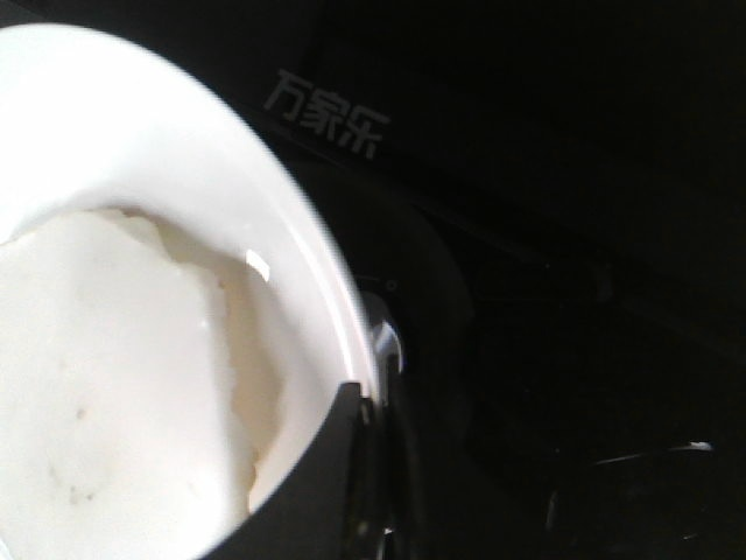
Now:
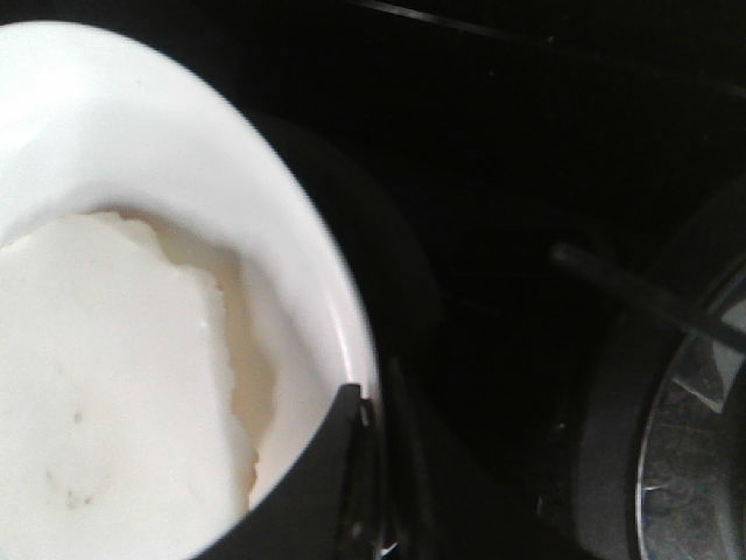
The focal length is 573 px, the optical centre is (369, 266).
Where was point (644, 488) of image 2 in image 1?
out of view
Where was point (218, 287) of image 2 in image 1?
moved
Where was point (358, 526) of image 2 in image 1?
on the gripper
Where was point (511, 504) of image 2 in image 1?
on the gripper
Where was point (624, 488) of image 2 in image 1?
out of view
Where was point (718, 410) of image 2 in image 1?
out of view
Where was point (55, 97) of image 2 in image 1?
out of view
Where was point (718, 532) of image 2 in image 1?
out of view
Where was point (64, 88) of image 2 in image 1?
out of view
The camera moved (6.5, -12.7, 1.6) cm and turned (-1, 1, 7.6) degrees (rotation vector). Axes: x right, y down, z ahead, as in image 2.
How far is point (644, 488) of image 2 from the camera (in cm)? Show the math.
In image 1: out of view, so can't triangulate
Depth by eye ≈ 12.7 cm
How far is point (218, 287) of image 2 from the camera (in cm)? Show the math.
In image 1: it moved, so can't triangulate
Depth by eye ≈ 13.1 cm
